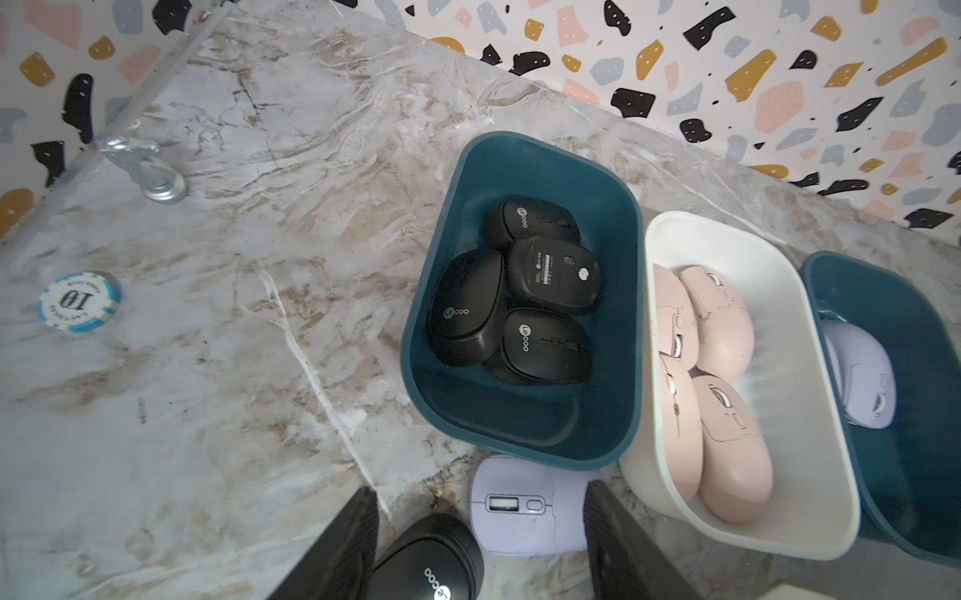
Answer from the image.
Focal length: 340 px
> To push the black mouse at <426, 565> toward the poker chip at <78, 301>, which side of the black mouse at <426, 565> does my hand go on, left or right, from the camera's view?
Right.
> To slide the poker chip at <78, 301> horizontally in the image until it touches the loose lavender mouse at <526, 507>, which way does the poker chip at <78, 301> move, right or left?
Right.
